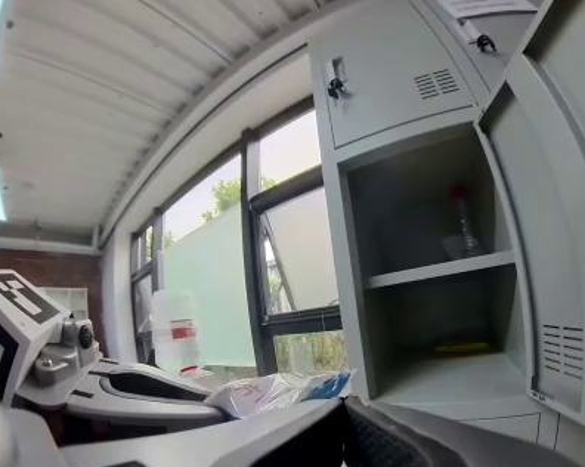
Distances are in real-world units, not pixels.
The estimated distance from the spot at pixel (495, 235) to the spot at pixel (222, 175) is 2.066 meters.
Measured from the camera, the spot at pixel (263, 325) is 1.337 meters away.
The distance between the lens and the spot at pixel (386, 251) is 0.682 meters.
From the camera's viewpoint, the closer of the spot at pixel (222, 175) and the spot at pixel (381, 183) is the spot at pixel (381, 183).
